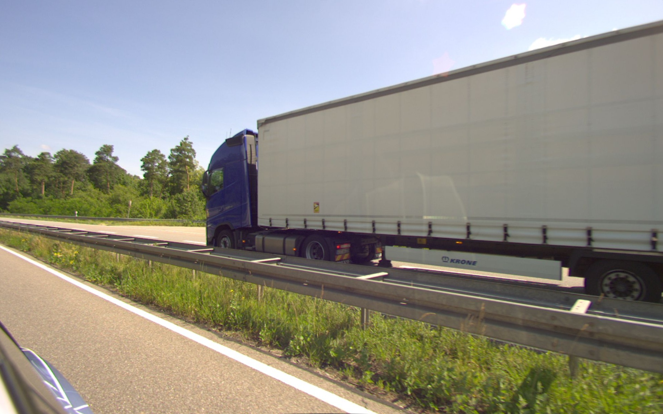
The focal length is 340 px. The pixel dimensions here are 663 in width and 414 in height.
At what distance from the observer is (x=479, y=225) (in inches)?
234

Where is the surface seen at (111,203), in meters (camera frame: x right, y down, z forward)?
(-42.41, -0.56, 67.92)

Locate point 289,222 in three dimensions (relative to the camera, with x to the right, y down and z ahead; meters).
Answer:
(-0.96, 0.41, 8.95)

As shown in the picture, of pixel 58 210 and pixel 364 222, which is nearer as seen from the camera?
pixel 364 222

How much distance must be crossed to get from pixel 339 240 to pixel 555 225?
485 cm

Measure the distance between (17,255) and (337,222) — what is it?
13.3 m

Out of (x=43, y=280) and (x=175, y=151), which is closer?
(x=43, y=280)

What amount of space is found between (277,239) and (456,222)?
16.2ft

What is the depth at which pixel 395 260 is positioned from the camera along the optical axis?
7.13 meters

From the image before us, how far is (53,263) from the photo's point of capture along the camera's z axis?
9.84 meters

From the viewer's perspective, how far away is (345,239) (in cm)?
973

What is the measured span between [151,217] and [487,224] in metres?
38.9

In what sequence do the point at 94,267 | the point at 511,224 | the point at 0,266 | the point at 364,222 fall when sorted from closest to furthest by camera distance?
the point at 511,224, the point at 364,222, the point at 94,267, the point at 0,266

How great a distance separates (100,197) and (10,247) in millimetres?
74395

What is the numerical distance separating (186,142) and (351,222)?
7763 cm

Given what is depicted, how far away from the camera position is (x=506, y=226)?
18.7 ft

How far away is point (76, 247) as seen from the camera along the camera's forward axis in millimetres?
10348

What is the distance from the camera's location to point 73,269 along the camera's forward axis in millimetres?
8602

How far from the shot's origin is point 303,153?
340 inches

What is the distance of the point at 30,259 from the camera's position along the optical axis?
1157 cm

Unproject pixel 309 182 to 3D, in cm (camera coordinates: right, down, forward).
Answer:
(-50, -68, 1024)

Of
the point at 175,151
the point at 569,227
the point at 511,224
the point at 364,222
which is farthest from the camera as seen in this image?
the point at 175,151

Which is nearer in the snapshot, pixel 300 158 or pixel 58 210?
pixel 300 158
